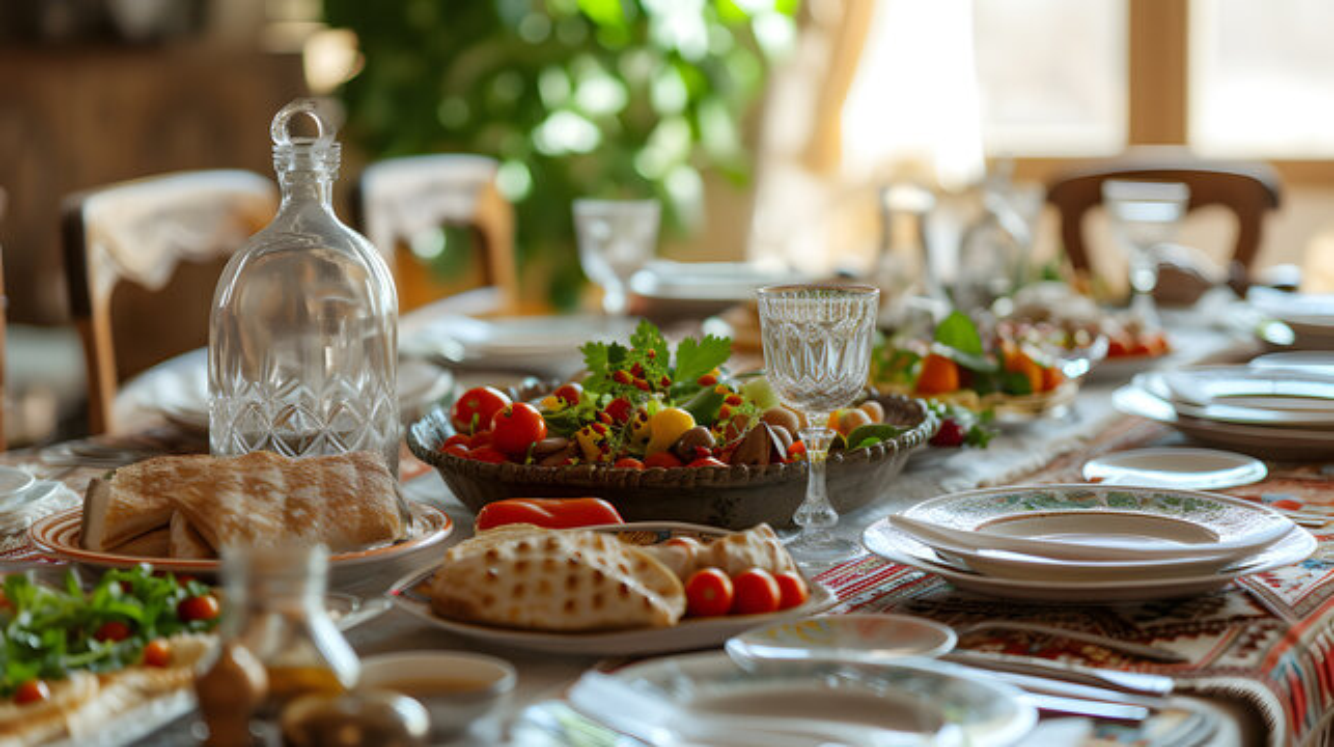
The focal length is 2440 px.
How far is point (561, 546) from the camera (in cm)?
136.9
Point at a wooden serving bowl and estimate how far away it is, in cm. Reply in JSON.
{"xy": [685, 484], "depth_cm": 158.2}
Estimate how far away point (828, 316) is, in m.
1.569
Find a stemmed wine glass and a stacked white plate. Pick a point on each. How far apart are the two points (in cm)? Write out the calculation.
Stemmed wine glass: pixel (818, 386), depth: about 157.1 cm
Stacked white plate: pixel (1088, 540), depth: about 155.6 cm
Offset in the image plane: about 19.7 cm
Depth offset = 157.1 - 155.6 = 1.5 cm
Total distance = sqrt(offset in the image plane^2 + depth offset^2) = sqrt(19.7^2 + 1.5^2) = 19.8 cm
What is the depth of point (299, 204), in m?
1.694
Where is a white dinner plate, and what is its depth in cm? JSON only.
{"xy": [608, 640], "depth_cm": 134.2}
